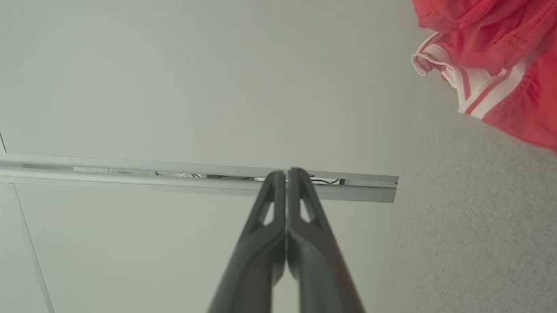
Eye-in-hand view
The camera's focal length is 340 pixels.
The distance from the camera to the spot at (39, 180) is 33.3 inches.
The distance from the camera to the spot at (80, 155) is 32.8 inches.
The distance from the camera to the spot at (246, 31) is 27.9 inches.
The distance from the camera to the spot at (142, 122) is 31.3 inches.
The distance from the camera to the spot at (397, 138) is 30.3 inches.
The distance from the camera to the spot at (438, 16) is 8.6 inches.
